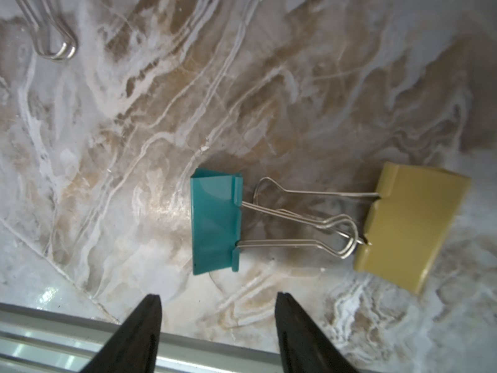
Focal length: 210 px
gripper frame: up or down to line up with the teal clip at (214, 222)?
up
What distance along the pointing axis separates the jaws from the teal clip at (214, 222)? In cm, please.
2.4cm
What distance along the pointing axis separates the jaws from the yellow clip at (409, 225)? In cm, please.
1.0cm
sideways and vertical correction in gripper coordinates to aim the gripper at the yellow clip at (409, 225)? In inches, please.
3.2in right and 1.3in up
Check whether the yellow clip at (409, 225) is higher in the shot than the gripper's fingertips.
yes
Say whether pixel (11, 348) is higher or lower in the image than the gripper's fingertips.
lower
